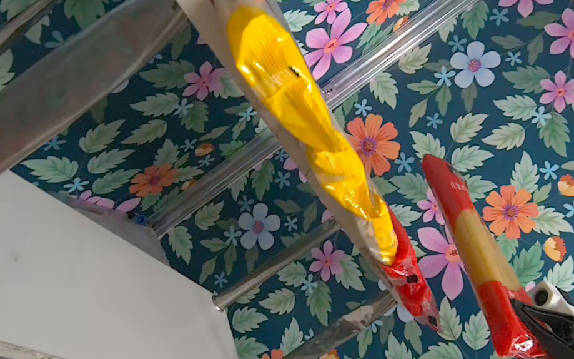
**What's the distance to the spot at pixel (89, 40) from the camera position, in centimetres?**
approx. 25.8 cm

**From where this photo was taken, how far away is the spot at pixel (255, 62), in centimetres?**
approx. 22.0 cm

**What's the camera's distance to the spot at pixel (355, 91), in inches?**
approx. 33.1 in

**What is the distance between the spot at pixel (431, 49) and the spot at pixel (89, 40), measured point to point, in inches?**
approx. 27.6 in

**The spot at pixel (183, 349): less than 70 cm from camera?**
yes

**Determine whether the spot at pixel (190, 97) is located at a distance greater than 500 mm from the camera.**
yes

